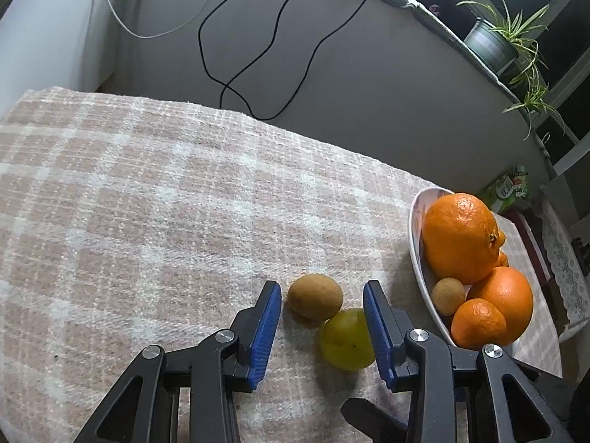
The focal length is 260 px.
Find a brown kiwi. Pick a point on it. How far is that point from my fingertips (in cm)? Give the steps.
Where the fingertips would meet: at (323, 288), depth ≈ 13.1 cm
Brown kiwi: at (315, 295), depth ≈ 12.3 cm
Ahead = object depth − fingertip depth = 12.3 − 13.1 = -0.8 cm
Right of the fingertips ≈ -0.4 cm
Down from the fingertips ≈ 0.2 cm
Total distance = √(ahead² + right² + down²) = √((-0.8)² + (-0.4)² + 0.2²) = 0.9 cm
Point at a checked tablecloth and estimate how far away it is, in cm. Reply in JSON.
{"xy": [142, 212], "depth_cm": 11.5}
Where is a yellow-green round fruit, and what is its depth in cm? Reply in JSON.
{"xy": [347, 340], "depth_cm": 11.4}
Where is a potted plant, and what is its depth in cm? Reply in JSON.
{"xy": [494, 42], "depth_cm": 41.1}
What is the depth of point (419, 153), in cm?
66.1
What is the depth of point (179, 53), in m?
0.315
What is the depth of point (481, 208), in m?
0.170
